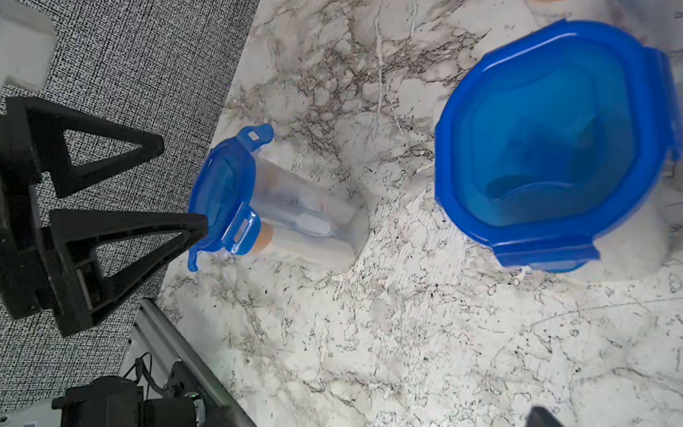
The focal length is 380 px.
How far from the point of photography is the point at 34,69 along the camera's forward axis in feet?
0.612

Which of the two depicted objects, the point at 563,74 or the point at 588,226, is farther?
the point at 563,74

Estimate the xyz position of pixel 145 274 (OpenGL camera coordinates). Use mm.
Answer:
(-114, -34, -239)

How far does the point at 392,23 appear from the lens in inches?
17.62

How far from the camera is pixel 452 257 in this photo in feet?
1.024

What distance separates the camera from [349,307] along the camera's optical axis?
15.04 inches

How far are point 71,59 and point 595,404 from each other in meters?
0.790

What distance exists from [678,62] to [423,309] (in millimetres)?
245

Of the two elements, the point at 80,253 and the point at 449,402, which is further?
the point at 449,402

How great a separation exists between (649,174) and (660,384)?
0.157 m

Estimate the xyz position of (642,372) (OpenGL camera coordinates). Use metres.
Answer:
(0.175, -0.086, -0.203)

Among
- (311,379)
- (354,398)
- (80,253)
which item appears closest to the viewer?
(80,253)

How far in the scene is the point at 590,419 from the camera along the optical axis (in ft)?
0.707

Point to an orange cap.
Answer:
[264, 238]

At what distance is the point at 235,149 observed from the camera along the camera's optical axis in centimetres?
29.9

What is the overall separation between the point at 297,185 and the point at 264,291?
7.68 inches

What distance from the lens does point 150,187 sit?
75.4 cm

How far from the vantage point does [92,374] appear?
74.3 centimetres
